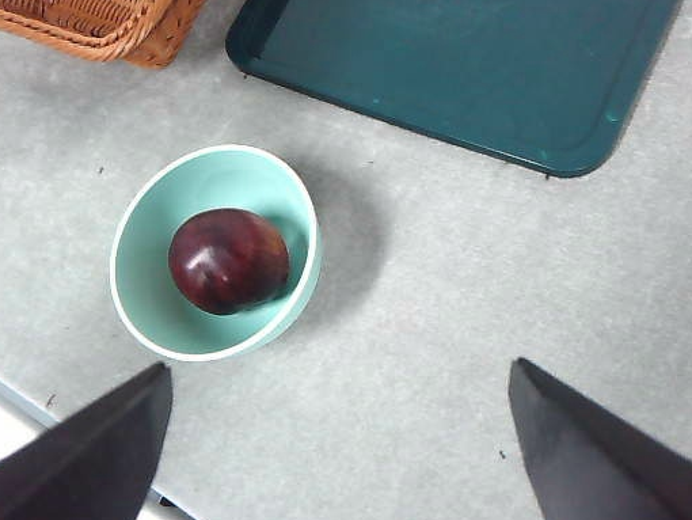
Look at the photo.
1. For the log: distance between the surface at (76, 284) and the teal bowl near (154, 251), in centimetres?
8.2 cm.
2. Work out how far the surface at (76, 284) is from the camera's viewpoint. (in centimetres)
40.9 cm.
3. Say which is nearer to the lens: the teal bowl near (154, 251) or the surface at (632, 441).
The surface at (632, 441).
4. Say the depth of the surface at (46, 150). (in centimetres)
45.2 cm.
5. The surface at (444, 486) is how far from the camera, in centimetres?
31.1 cm.
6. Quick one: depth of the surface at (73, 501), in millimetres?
87 mm.
